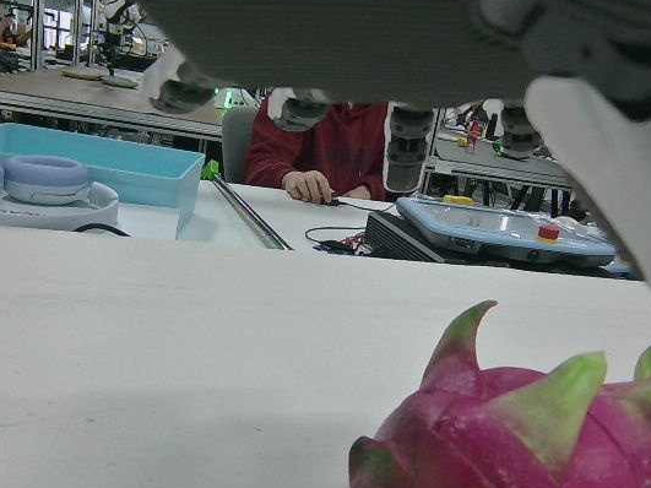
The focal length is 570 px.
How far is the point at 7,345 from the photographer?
0.357m

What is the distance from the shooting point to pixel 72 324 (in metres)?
0.394

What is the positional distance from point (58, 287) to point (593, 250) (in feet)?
2.292

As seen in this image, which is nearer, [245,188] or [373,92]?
[373,92]

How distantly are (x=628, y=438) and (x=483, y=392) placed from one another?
0.154 feet

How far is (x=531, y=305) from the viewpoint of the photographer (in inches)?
22.77

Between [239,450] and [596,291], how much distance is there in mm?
527

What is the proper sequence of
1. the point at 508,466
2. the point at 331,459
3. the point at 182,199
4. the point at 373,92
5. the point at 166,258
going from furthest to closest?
the point at 182,199, the point at 166,258, the point at 331,459, the point at 508,466, the point at 373,92

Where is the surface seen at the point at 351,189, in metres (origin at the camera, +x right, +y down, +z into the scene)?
(0.084, -0.177, 1.833)

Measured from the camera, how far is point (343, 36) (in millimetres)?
89

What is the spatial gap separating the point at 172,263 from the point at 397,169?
35.2 centimetres

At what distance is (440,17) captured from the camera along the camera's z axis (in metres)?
0.083

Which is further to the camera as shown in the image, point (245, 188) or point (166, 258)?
point (245, 188)

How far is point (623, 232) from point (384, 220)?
0.843m

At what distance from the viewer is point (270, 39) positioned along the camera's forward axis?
9.1 centimetres

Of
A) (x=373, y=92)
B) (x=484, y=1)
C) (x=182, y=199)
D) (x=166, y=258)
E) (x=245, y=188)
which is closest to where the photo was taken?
(x=484, y=1)

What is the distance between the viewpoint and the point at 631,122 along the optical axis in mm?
76

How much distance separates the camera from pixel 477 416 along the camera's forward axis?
0.577 ft

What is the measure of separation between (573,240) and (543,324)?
34.4 centimetres

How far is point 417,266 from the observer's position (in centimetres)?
64.1

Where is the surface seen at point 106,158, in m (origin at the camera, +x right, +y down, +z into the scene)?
(-0.360, -0.140, 0.948)

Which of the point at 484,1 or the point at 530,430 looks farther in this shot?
the point at 530,430

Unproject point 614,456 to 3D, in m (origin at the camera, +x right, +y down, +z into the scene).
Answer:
(0.088, 0.065, 0.168)
